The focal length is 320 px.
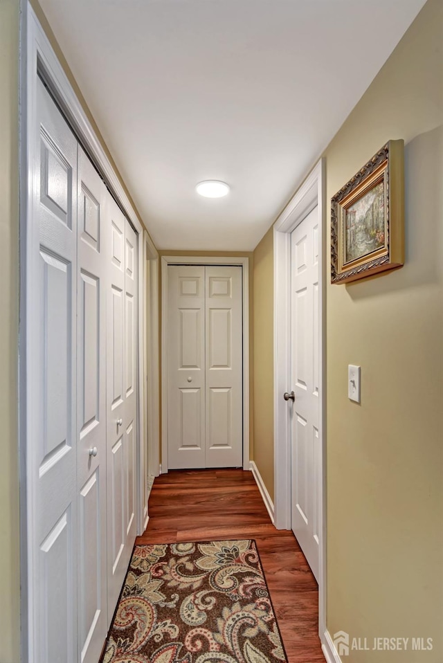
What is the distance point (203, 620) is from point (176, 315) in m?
2.40

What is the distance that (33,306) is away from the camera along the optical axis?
75cm

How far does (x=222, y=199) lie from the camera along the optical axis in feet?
6.46

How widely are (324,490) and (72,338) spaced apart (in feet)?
4.13

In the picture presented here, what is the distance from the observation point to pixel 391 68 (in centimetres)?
95

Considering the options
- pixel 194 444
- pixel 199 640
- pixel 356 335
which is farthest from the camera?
pixel 194 444

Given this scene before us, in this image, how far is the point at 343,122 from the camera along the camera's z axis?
4.13ft

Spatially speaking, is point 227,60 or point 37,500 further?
point 227,60

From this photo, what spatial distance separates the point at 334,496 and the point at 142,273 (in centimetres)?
179

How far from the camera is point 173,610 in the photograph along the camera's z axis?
1.59 meters

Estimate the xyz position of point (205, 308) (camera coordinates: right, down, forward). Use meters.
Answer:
(-0.16, -0.24, 3.34)

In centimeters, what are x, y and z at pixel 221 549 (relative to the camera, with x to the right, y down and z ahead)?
(0, 142, 206)

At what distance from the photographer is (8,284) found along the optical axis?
0.69 metres

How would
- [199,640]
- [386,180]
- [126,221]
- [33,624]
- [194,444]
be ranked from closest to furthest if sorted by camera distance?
[33,624]
[386,180]
[199,640]
[126,221]
[194,444]

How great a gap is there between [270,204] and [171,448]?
8.41 ft

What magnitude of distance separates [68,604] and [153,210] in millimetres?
2038

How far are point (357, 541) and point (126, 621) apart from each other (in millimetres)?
1217

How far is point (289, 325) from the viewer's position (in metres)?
2.31

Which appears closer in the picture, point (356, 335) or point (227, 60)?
point (227, 60)

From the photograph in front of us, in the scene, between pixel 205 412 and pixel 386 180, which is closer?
pixel 386 180

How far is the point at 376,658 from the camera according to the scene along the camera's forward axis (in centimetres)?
103

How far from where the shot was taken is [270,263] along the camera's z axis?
2535 millimetres

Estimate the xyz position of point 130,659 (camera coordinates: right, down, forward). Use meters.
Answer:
(-0.39, 1.41, 1.36)
